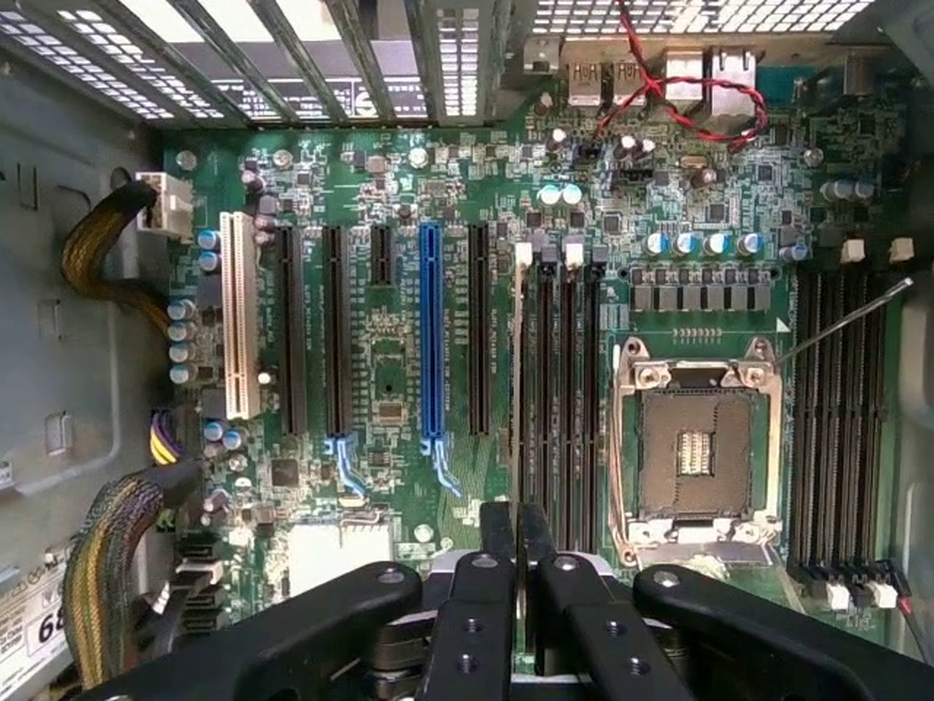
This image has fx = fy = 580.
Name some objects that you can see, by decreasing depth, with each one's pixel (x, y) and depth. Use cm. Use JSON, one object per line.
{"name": "black RAM slot", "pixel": [568, 513], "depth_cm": 25.3}
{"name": "black RAM slot", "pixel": [529, 487], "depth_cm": 25.2}
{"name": "green motherboard", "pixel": [445, 317], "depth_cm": 24.9}
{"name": "black RAM slot", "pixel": [591, 365], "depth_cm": 24.8}
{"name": "black RAM slot", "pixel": [292, 370], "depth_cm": 24.1}
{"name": "black RAM slot", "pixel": [337, 349], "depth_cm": 24.0}
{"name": "blue expansion slot", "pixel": [432, 332], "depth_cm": 24.0}
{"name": "black RAM slot", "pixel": [546, 272], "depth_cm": 24.0}
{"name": "black RAM slot", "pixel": [479, 272], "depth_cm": 23.9}
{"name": "black RAM slot", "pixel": [383, 256], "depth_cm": 23.8}
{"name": "white expansion slot", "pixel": [238, 251], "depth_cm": 23.2}
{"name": "multicolored cable bundle", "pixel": [165, 450], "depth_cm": 21.4}
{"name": "multicolored cable bundle", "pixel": [88, 244], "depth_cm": 17.9}
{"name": "multicolored cable bundle", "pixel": [97, 598], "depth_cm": 17.2}

